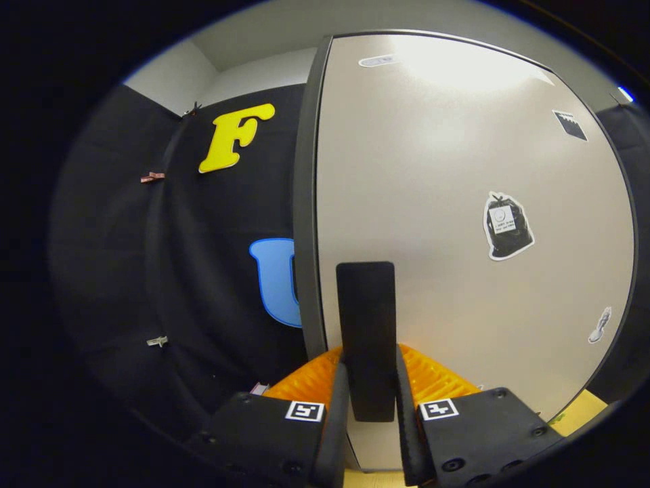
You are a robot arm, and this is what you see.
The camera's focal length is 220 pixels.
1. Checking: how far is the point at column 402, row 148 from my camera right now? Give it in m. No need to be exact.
It's about 0.16 m away.
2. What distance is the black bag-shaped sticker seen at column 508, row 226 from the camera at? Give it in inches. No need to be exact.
The camera is 5 in from the black bag-shaped sticker seen at column 508, row 226.
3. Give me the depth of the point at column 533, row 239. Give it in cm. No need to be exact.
Close to 13 cm.
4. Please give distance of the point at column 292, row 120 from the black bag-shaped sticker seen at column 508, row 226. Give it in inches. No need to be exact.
It's about 31 in.
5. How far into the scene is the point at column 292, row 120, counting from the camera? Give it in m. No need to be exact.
0.69 m or so.
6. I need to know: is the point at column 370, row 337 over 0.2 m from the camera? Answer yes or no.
No
